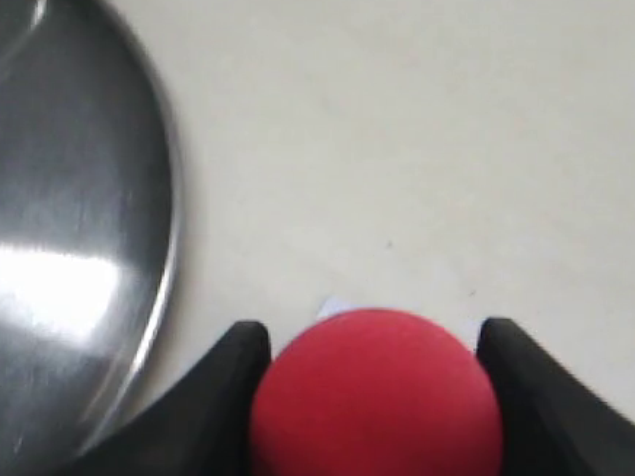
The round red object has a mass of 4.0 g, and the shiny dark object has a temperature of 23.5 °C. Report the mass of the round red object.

The mass of the round red object is 4.0 g.

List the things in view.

round red object, black gripper fingers, shiny dark rounded object, pale surface

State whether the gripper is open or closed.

The gripper's fingers are apart, with a round red object between them.

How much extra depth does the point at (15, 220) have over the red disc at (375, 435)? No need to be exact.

18 centimetres

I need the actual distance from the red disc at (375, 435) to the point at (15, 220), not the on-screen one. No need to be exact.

22 centimetres

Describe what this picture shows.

A round red object sits between two black gripper fingers above a pale, speckled surface, with part of a shiny dark rounded object at the left.

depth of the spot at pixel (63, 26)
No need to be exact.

29 centimetres

